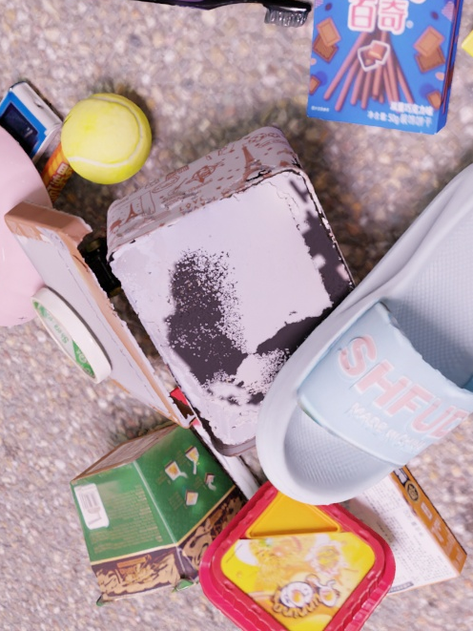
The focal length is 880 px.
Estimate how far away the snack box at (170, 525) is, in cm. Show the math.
Endpoints: (83, 533), (247, 495)
True span ≈ 13.9 cm
Span in pixels = sqrt((247 - 83)^2 + (533 - 495)^2) = 168 px
Distance from the camera = focal length * true span / span in pixels = 880 * 13.9 / 168 = 72.8 cm
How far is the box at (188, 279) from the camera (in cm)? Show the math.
Endpoints: (286, 137), (126, 388)
True span ≈ 20.2 cm
Span in pixels = sqrt((286 - 126)^2 + (388 - 137)^2) = 298 px
Distance from the camera = focal length * true span / span in pixels = 880 * 20.2 / 298 = 59.7 cm
